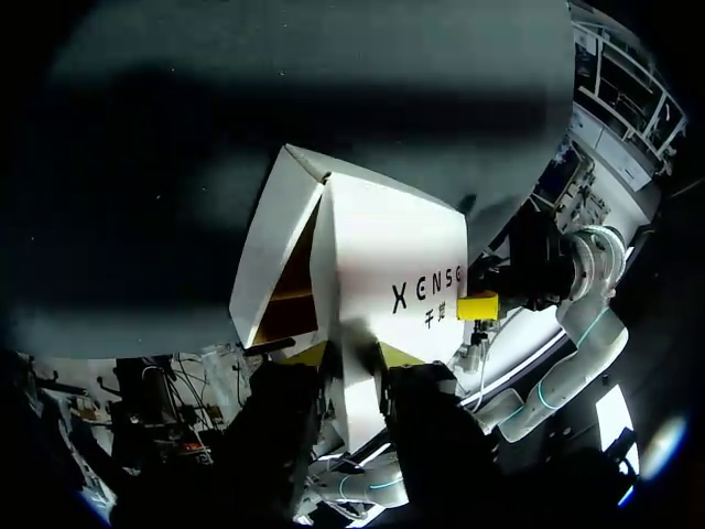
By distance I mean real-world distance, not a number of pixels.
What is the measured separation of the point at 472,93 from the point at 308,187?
0.177 m

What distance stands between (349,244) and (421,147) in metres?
0.127

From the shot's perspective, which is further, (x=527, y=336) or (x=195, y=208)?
(x=527, y=336)

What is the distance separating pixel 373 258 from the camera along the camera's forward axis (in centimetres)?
10.6

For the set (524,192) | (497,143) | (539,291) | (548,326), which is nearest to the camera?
(539,291)

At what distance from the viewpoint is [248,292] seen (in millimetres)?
144

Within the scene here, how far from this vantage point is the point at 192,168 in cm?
8.8

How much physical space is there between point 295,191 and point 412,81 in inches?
4.28

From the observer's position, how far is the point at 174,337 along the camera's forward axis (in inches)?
6.34

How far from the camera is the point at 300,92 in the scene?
0.303ft

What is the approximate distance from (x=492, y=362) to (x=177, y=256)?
557.1cm

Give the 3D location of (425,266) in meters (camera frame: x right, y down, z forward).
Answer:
(0.046, 0.005, 0.147)

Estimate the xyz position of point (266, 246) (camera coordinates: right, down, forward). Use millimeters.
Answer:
(-49, -7, 122)

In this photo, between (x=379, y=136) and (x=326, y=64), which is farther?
(x=379, y=136)

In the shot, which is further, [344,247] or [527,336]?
[527,336]

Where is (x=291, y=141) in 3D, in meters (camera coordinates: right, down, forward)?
(-0.034, -0.064, 0.112)

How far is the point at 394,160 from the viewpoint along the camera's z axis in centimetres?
16.6

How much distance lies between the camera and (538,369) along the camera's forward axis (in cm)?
316.6

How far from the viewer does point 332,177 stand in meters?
0.087

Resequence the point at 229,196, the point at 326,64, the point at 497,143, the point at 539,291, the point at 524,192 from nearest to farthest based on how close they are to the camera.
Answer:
the point at 326,64 < the point at 229,196 < the point at 539,291 < the point at 497,143 < the point at 524,192

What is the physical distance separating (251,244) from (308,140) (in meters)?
0.071

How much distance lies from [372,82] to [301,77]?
0.044m

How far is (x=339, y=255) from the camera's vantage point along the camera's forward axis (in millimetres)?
92
